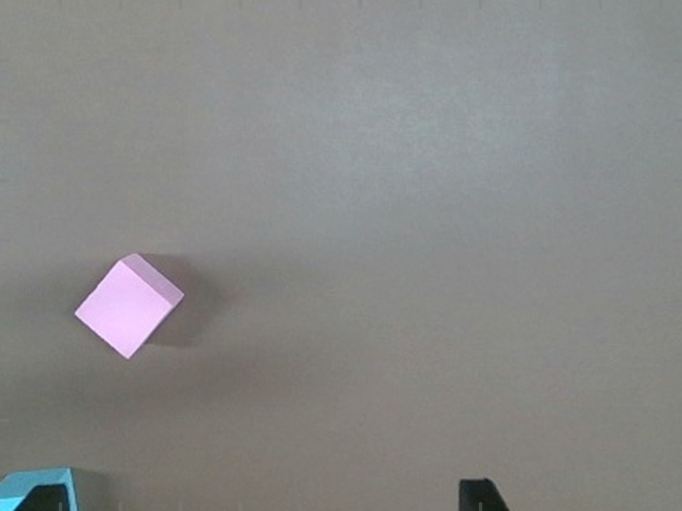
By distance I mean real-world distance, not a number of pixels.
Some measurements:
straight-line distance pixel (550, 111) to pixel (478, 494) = 515 millimetres
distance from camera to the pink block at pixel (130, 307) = 542 millimetres
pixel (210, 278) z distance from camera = 603 millimetres
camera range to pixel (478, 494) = 143 millimetres
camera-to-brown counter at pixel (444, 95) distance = 593 millimetres
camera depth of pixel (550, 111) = 599 millimetres
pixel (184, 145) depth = 588 millimetres
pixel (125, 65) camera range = 578 millimetres
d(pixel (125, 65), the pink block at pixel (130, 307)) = 217 millimetres
